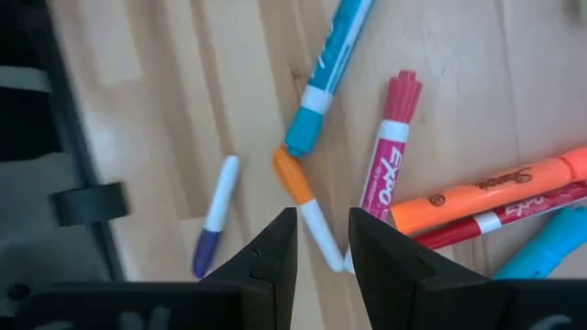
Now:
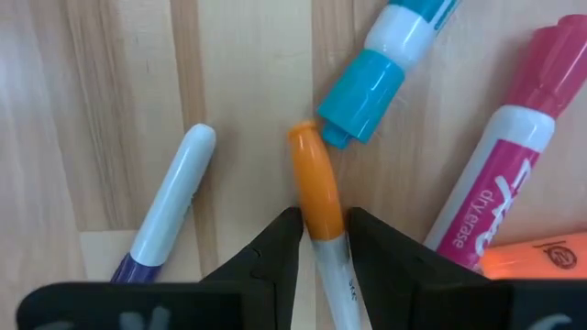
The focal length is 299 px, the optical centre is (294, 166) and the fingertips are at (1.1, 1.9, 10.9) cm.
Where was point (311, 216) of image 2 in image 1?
[292, 194]
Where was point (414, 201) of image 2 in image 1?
[352, 178]
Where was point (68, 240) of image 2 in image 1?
[173, 225]
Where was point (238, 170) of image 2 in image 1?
[252, 176]
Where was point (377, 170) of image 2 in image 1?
[327, 164]
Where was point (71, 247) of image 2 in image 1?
[175, 228]
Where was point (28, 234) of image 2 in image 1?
[157, 224]
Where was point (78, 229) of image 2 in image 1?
[178, 219]
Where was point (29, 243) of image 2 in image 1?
[157, 229]
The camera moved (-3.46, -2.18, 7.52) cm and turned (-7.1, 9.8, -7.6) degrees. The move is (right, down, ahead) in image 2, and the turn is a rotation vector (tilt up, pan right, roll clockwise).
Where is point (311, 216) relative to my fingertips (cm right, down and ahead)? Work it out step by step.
Match in image 1: (292, 194)
Lens distortion: small
Without the rotation = (292, 194) rotated by (7.1, -9.8, 7.6) degrees = (239, 153)
Parallax in x = 239 - 311 = -72 px
Pixels from centre = 239 - 294 = -55 px
Depth = (focal length · move right - pixels from centre · move ahead) / parallax = (299 · (-3.46) - (-55) · 7.52) / (-72) = (-1034.54 - (-413.6)) / (-72) = -620.94 / (-72) = 8.6 cm
Right of the camera = (x - centre x) · depth / focal length = (311 - 294) · 8.6 / 299 = 0.5 cm
Down from the camera = (y - centre y) · depth / focal length = (216 - 166) · 8.6 / 299 = 1.4 cm
From the fingertips = (right, down, depth) - fingertips = (0.5, 1.4, 8.6) - (1.1, 1.9, 10.9) = (-0.6, -0.5, -2.3) cm
Between the fingers? maybe
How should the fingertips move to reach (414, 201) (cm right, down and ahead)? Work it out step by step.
Match in image 1: (352, 178)
Lens distortion: small
Without the rotation = (352, 178) rotated by (7.1, -9.8, 7.6) degrees = (301, 145)
Parallax in x = 301 - 414 = -113 px
Pixels from centre = 301 - 294 = 7 px
Depth = (focal length · move right - pixels from centre · move ahead) / parallax = (299 · (-3.46) - 7 · 7.52) / (-113) = (-1034.54 - 52.64) / (-113) = -1087.18 / (-113) = 9.6 cm
Right of the camera = (x - centre x) · depth / focal length = (414 - 294) · 9.6 / 299 = 3.9 cm
Down from the camera = (y - centre y) · depth / focal length = (201 - 166) · 9.6 / 299 = 1.1 cm
From the fingertips = (right, down, depth) - fingertips = (3.9, 1.1, 9.6) - (1.1, 1.9, 10.9) = (2.8, -0.8, -1.3) cm
Between the fingers? maybe
